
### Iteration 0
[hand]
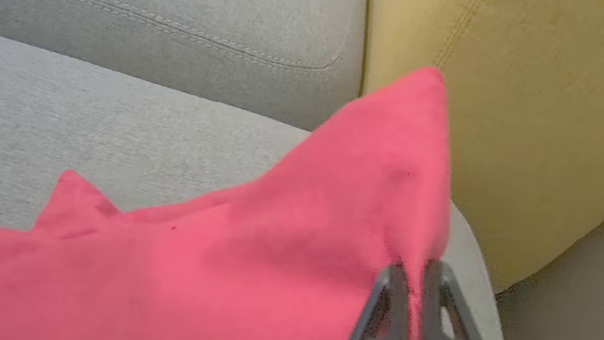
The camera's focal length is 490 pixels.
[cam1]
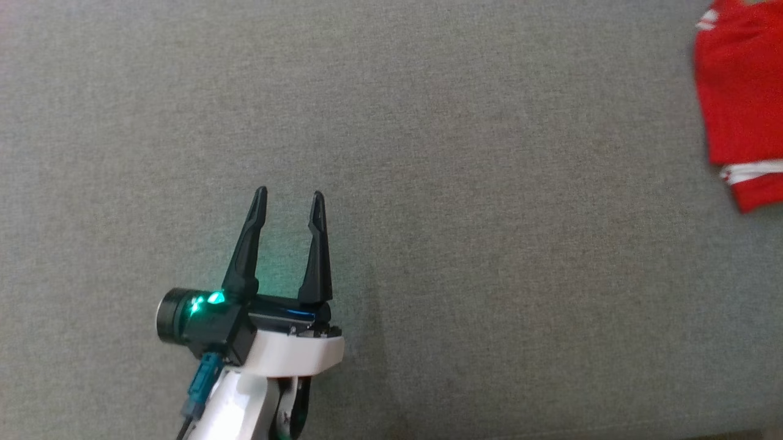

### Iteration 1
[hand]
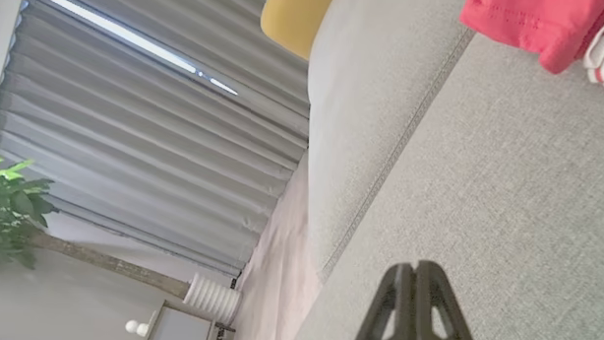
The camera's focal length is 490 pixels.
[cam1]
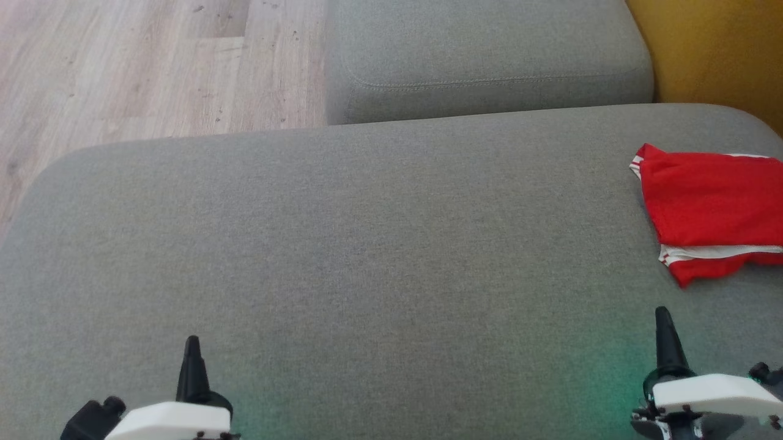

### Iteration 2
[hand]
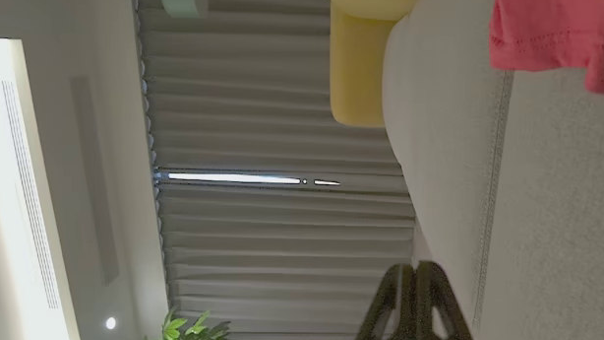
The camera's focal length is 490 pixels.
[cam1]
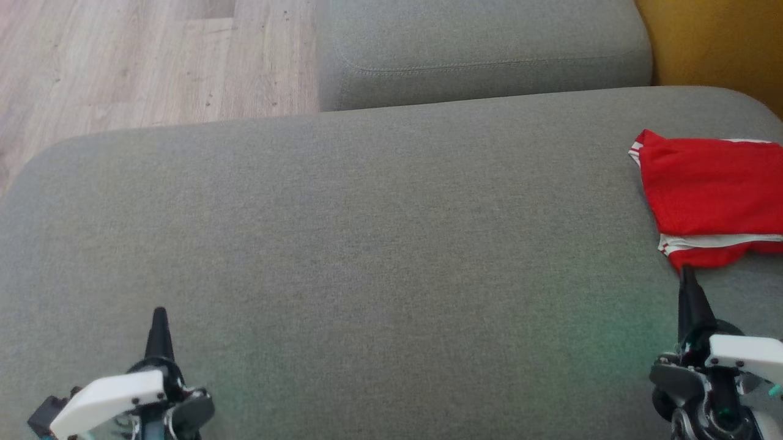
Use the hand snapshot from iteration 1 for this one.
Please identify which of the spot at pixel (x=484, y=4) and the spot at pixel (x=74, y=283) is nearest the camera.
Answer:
I'd say the spot at pixel (x=484, y=4).
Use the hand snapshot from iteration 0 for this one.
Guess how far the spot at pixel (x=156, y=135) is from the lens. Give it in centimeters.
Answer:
It's 34.5 centimeters away.
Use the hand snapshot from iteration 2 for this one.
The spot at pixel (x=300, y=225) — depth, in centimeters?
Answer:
Maybe 401.9 centimeters.
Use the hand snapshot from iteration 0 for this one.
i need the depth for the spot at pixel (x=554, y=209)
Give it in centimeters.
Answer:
I'd say 46.6 centimeters.
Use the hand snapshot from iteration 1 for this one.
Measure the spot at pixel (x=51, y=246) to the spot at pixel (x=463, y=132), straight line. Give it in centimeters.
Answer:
That's roughly 369.0 centimeters.
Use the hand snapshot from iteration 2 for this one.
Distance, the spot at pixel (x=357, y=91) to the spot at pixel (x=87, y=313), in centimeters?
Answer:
249.9 centimeters or so.
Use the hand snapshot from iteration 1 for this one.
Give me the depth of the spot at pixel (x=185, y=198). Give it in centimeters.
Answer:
It's roughly 414.9 centimeters from the lens.
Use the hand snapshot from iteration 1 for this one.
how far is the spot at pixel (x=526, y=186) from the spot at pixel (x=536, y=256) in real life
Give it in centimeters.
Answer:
Straight line: 3.9 centimeters.
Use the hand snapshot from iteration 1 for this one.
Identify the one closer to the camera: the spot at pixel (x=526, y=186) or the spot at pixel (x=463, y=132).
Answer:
The spot at pixel (x=526, y=186) is the nearer one.
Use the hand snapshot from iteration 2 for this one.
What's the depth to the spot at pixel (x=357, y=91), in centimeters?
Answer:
Its depth is about 284.2 centimeters.
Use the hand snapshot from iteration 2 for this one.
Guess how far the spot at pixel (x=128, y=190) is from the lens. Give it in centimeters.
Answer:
The spot at pixel (x=128, y=190) sits about 408.4 centimeters away.
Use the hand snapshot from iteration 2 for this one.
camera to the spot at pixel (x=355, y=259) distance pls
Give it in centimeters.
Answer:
Looks like 402.0 centimeters.
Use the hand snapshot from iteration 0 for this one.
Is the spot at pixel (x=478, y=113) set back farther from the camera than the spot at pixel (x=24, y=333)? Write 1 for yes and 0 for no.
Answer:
1
